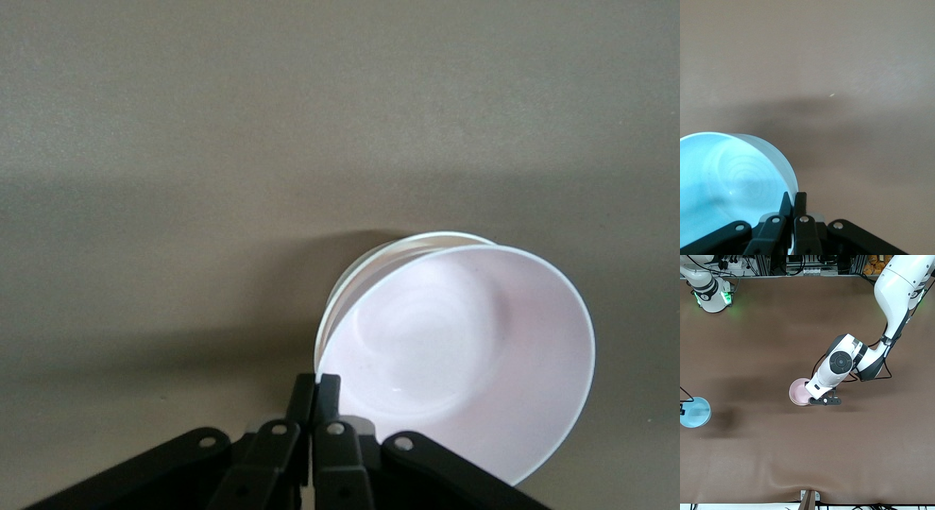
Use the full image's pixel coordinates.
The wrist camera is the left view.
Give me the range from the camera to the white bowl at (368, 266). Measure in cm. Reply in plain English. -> From the lens, the white bowl at (368, 266) is about 19.2 cm away.
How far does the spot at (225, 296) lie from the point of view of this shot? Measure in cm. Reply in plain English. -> In camera coordinates, the spot at (225, 296) has a depth of 21.4 cm.
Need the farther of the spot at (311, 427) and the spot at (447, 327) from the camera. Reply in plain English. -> Between the spot at (311, 427) and the spot at (447, 327), the more distant from the lens is the spot at (447, 327).
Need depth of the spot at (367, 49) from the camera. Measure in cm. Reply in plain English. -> Looking through the camera, the spot at (367, 49) is about 20.1 cm away.
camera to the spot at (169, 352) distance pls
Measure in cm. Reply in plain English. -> The estimated depth of the spot at (169, 352) from the camera is 21.5 cm.
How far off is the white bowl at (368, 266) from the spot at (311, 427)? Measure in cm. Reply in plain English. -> From the spot at (311, 427) to the white bowl at (368, 266) it is 8.4 cm.
